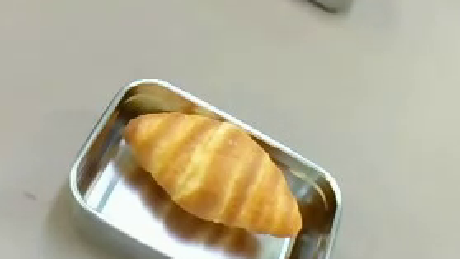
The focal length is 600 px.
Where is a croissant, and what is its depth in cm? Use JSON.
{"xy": [206, 160], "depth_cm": 42.1}
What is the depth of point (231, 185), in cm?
42.2
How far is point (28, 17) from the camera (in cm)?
50.4
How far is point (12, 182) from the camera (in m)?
0.423
